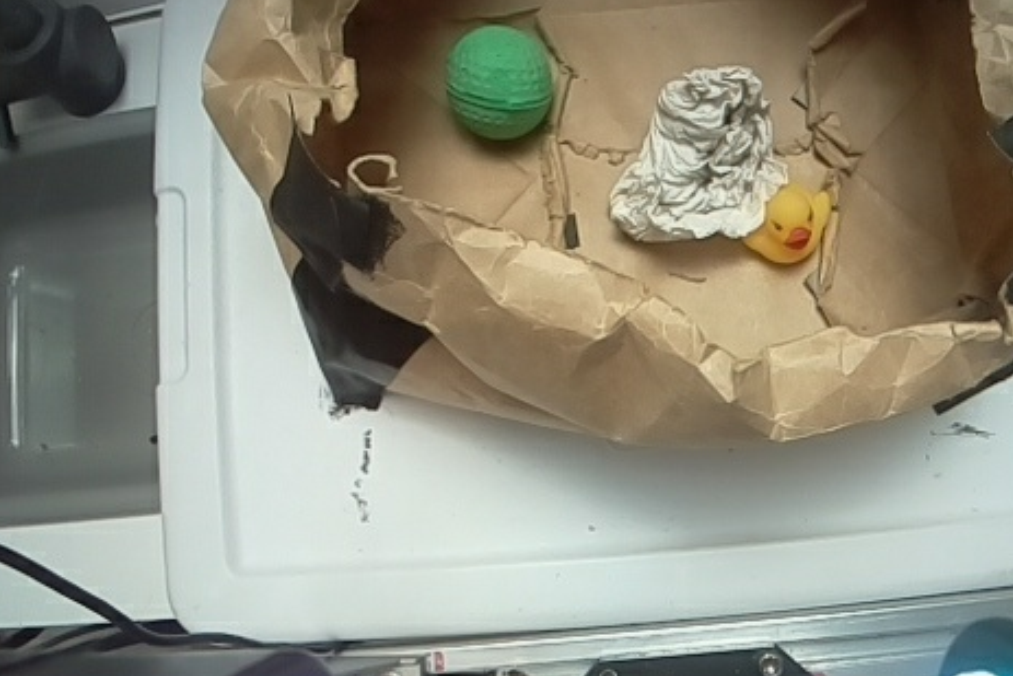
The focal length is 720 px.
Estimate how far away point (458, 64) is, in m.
0.258
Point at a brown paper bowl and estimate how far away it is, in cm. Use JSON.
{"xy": [664, 353], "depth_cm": 16.7}
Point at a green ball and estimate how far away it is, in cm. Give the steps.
Position in the image: (499, 82)
Opposite edges: (499, 25), (499, 141)
Span in pixels = 141 - 25 = 116 px
True span ≈ 4.2 cm
Distance = focal length · true span / span in pixels = 720 · 4.2 / 116 = 26.1 cm
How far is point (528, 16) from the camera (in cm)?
29.4
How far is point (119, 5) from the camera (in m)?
0.313
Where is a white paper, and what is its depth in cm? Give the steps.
Position in the image: (696, 154)
Opposite edges: (694, 72), (700, 240)
Span in pixels = √((700 - 694)² + (240 - 72)²) = 168 px
True span ≈ 6.2 cm
Distance = focal length · true span / span in pixels = 720 · 6.2 / 168 = 26.6 cm
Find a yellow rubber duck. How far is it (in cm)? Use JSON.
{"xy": [793, 226], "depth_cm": 26.9}
